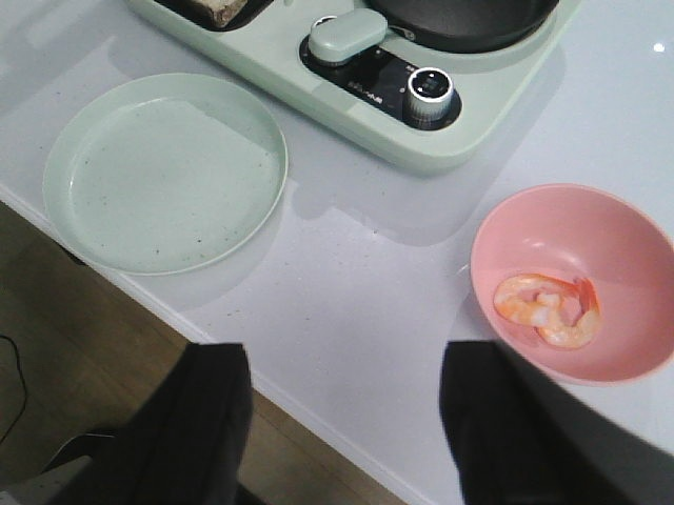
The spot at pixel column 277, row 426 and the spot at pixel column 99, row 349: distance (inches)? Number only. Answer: 17.2
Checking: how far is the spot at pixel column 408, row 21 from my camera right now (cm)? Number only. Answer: 39.5
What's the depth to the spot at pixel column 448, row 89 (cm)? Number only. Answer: 36.2
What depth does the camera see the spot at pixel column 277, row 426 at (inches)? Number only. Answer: 42.0
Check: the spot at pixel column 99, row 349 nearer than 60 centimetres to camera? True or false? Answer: False.
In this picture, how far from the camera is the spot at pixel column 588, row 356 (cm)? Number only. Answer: 34.8
